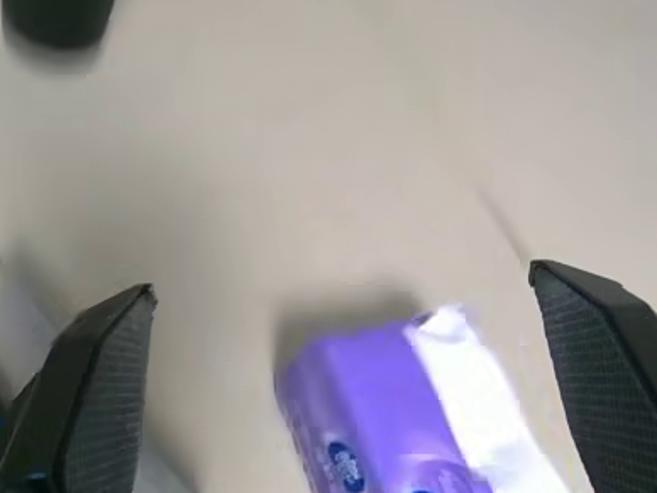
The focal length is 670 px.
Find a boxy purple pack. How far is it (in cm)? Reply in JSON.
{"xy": [414, 451], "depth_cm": 29.1}
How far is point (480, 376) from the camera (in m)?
0.32
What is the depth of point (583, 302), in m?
0.11
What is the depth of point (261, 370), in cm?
35.7
